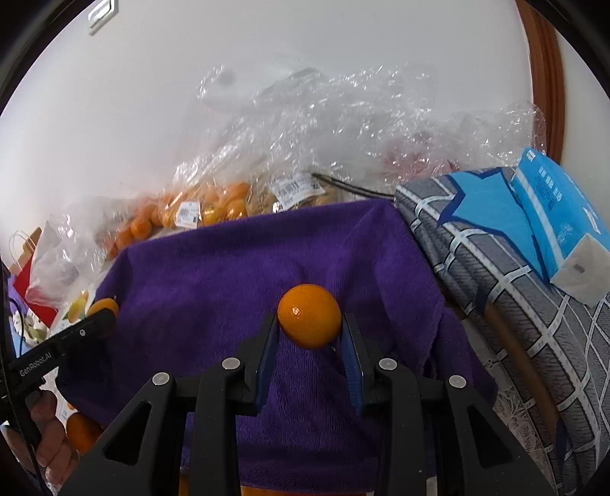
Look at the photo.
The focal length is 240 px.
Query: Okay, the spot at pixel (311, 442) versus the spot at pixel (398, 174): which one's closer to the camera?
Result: the spot at pixel (311, 442)
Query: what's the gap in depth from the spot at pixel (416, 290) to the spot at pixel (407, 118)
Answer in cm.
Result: 13.0 centimetres
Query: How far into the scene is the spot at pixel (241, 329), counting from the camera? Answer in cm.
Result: 16.9 centimetres
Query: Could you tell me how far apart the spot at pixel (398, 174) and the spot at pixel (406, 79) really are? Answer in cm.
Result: 17.8 centimetres
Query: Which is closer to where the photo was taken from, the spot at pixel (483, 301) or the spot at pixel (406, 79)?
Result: the spot at pixel (483, 301)
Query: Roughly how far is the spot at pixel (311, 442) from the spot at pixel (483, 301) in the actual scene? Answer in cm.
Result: 13.3 centimetres
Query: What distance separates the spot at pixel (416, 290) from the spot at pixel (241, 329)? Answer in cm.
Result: 12.8 centimetres
